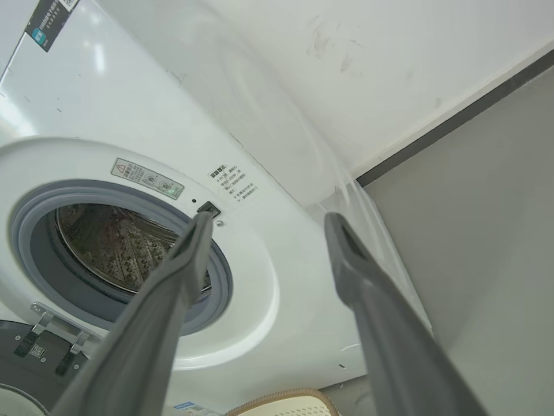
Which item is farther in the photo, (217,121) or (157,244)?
(157,244)

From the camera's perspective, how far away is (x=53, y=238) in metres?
0.471

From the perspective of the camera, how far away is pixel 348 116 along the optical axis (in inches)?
34.66

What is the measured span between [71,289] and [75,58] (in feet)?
1.387

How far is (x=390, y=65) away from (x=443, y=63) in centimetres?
14.1

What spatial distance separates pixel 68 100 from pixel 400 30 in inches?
31.56

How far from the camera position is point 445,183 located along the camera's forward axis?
78.3 centimetres

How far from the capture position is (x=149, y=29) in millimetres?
258

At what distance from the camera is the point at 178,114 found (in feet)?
0.873

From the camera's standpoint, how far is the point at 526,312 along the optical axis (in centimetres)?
47.7

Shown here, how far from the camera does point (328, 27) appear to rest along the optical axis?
75.1 cm

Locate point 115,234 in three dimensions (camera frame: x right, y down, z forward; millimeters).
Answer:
(-438, 72, 750)

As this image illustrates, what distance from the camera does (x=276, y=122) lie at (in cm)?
46.2

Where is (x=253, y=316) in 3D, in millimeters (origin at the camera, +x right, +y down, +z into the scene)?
(-41, 185, 485)

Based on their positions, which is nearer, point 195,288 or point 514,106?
point 195,288

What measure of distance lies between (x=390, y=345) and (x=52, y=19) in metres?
0.327

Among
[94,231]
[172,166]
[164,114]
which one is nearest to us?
[164,114]

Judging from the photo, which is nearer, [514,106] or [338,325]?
[338,325]

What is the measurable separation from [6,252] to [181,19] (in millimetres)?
436

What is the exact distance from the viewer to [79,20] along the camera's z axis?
222 mm

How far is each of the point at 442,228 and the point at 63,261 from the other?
0.814 m

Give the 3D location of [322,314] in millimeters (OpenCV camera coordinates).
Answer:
(69, 164, 444)

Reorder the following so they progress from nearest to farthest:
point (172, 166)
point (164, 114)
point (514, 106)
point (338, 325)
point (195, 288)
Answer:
point (195, 288), point (164, 114), point (172, 166), point (338, 325), point (514, 106)
